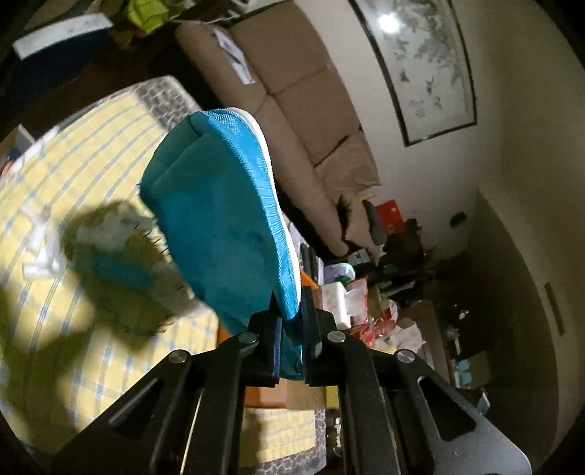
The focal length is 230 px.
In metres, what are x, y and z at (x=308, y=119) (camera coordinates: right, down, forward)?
(0.127, -0.818, 1.444)

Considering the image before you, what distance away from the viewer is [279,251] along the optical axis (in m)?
0.085

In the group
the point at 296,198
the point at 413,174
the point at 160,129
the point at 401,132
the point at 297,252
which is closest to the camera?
the point at 160,129

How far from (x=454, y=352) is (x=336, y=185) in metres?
2.005

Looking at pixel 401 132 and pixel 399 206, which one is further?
pixel 399 206

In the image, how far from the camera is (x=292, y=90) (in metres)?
1.284

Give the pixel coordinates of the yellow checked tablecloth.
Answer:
(84, 175)

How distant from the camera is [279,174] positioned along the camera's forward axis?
1126 millimetres

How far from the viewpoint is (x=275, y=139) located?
40.57 inches

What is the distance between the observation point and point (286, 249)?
3.46 inches

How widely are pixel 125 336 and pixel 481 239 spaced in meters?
3.953

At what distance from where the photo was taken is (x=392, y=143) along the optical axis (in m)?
1.856

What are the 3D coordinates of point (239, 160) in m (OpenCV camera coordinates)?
(-0.019, -0.027, 0.077)

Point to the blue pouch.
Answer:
[234,216]

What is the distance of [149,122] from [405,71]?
76.81 inches

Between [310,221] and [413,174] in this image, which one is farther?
[413,174]

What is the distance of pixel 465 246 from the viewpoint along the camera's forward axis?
321.9 cm

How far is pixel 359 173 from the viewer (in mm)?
1743

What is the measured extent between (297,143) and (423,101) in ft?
4.251
